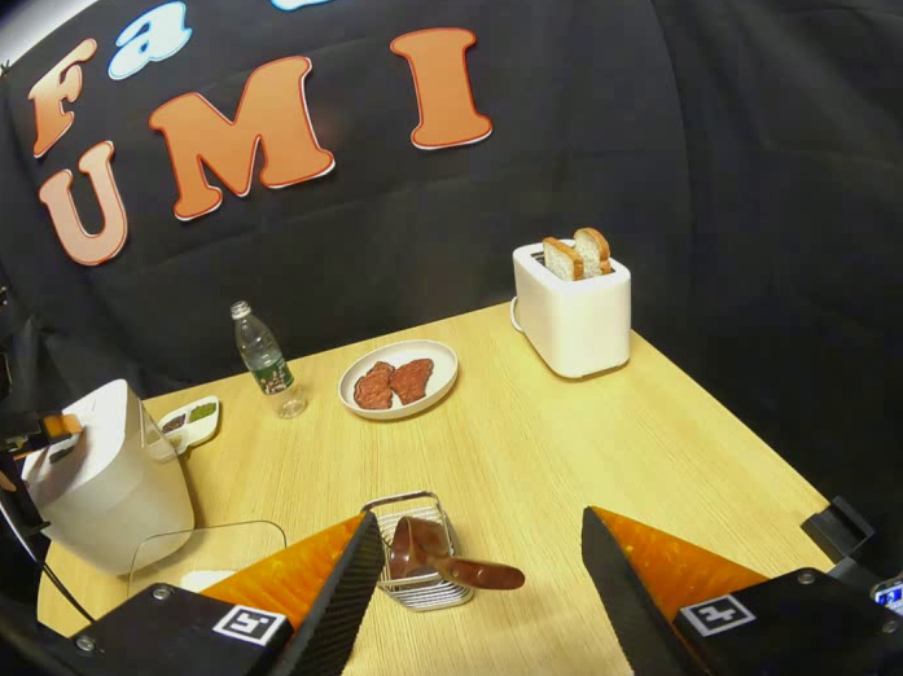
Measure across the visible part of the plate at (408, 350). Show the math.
Physical size ≈ 20.1 cm
Edge pixels: (341, 399), (457, 360)
Size in pixels = √((457 − 341)² + (399 − 360)²) = 122 px
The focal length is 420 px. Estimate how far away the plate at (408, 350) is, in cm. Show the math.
Distance from the camera = focal length × physical size ÷ size in pixels = 420 × 20.1 ÷ 122 = 69.2 cm
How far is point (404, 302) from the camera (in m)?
0.880
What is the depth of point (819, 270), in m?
0.570
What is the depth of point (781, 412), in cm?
73.7
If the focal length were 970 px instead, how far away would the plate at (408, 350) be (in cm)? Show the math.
Distance from the camera = focal length × physical size ÷ size in pixels = 970 × 20.1 ÷ 122 = 159.8 cm
